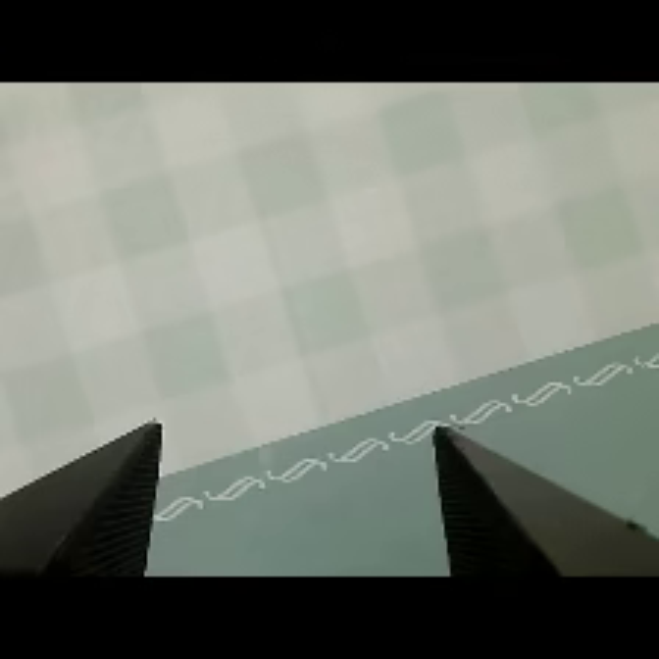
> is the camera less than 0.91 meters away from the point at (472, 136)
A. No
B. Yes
B. Yes
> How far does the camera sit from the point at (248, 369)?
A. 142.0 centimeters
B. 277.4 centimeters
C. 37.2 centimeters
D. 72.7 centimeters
C. 37.2 centimeters
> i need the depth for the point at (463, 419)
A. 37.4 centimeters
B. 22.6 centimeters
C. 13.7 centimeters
A. 37.4 centimeters
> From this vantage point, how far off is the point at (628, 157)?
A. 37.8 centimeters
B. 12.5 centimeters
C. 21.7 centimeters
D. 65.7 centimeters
A. 37.8 centimeters
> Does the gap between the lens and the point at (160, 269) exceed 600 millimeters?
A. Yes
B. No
B. No
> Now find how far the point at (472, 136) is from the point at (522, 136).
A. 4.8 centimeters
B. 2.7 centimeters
B. 2.7 centimeters
